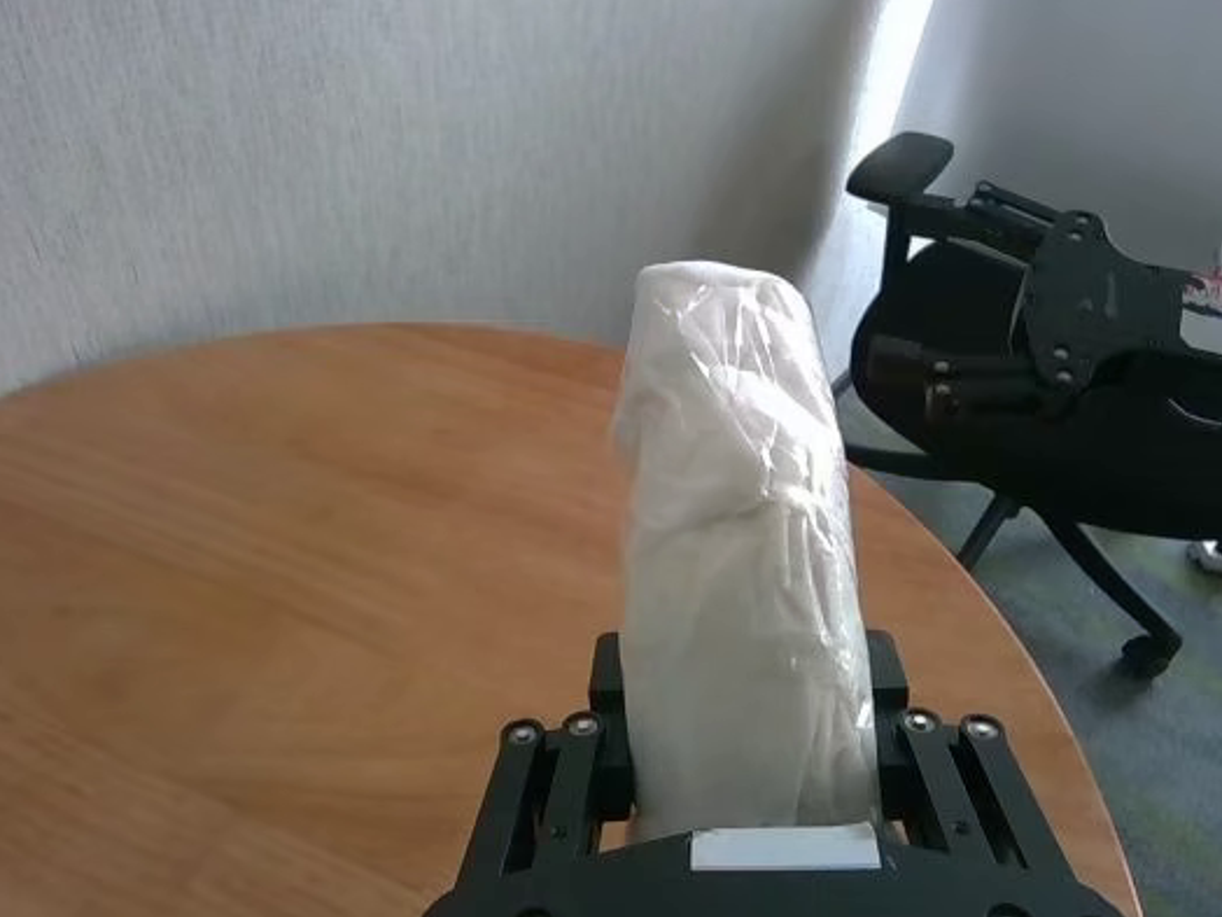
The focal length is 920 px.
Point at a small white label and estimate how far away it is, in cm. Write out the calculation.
Pixel: (836, 845)
Endpoints: (691, 849), (877, 846)
Size in the image = √((877 - 691)² + (849 - 846)²) = 186 px
True size ≈ 2.2 cm
Distance = focal length · true size / size in the image = 920 · 2.2 / 186 = 10.9 cm
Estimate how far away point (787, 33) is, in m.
1.013
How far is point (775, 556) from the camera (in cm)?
14.6
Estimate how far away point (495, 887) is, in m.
0.108
